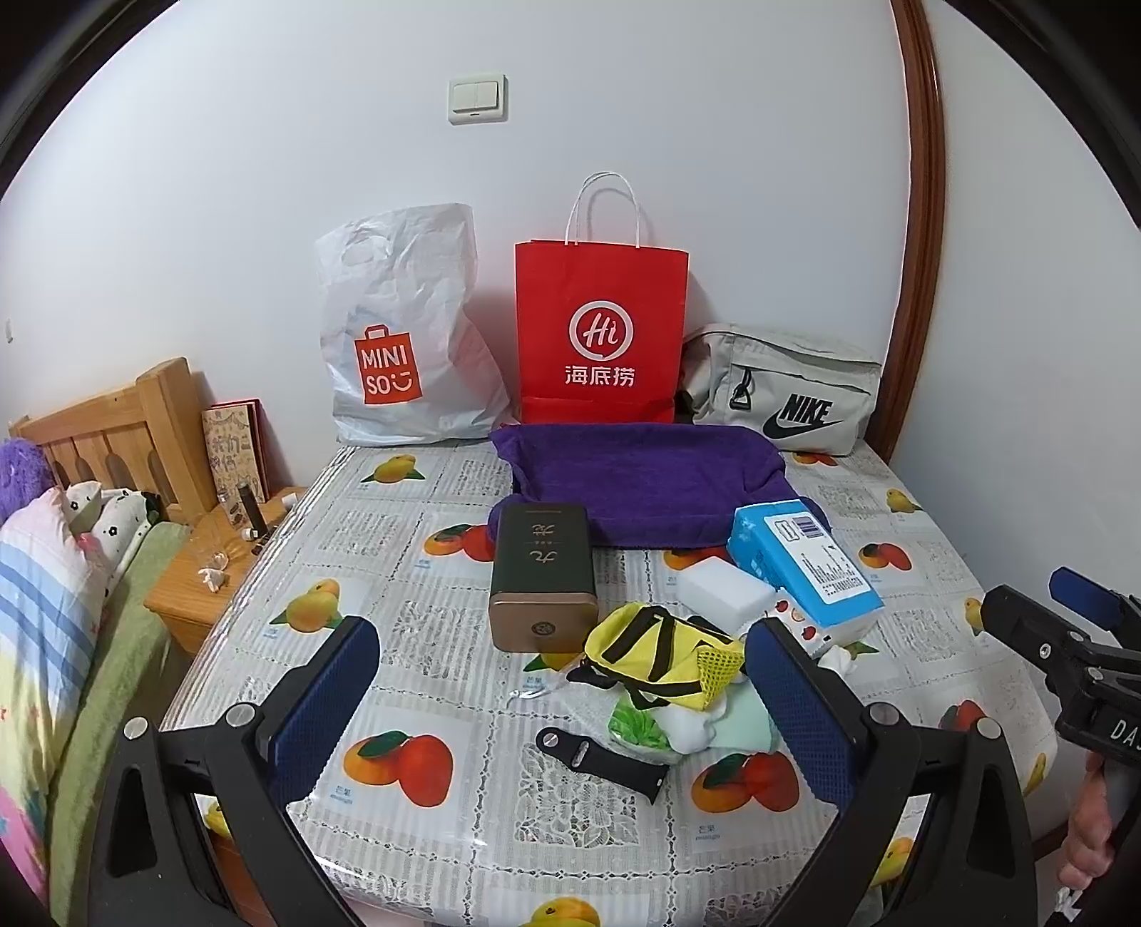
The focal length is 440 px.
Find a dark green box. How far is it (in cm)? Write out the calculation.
Position in the image: (543, 575)
Endpoints: (492, 572), (594, 581)
Size in the image = √((594 - 492)² + (581 - 572)²) = 102 px
True size ≈ 7.8 cm
Depth = focal length × true size / size in the image = 440 × 7.8 / 102 = 33.6 cm
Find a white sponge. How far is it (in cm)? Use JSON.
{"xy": [724, 592], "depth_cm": 33.7}
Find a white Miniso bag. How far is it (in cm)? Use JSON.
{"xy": [396, 336], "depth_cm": 47.7}
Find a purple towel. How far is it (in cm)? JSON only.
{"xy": [639, 475], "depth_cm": 54.9}
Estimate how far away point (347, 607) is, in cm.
36.0
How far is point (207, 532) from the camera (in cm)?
67.0
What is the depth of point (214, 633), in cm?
31.1
